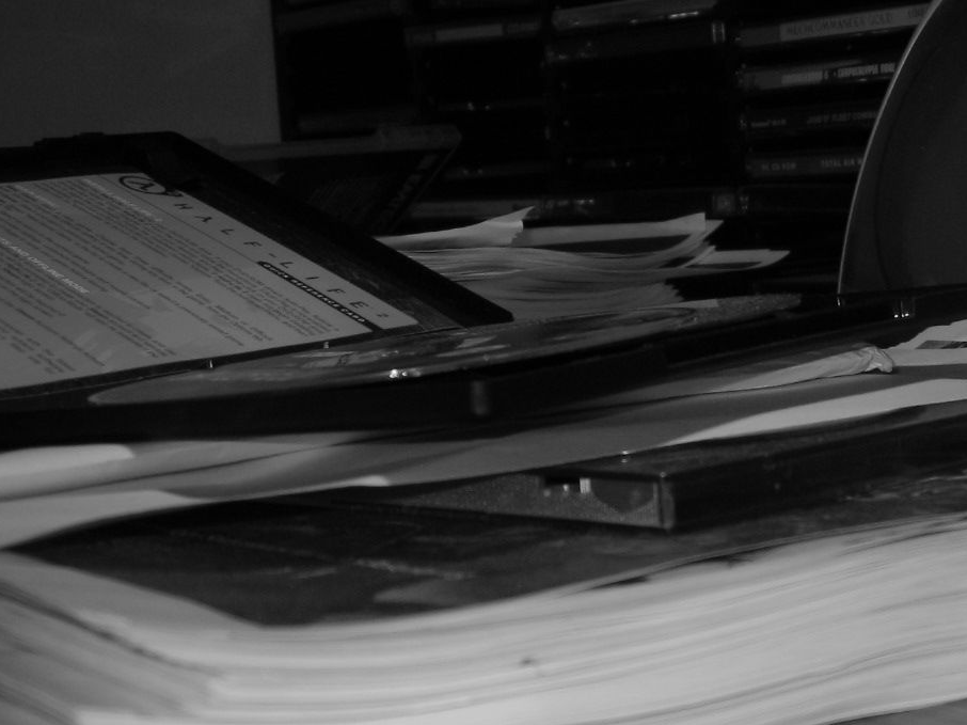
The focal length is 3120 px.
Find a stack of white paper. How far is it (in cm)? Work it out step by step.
Position in the image: (577, 262)
Endpoints: (385, 239), (782, 257)
Size in the image = sqrt((782 - 385)^2 + (257 - 239)^2) = 397 px
Real size ≈ 16.2 cm
Distance from the camera = focal length * real size / size in the image = 3120 * 16.2 / 397 = 127.3 cm
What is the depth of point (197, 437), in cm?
78.4
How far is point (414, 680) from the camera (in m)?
0.628
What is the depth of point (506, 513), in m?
0.747
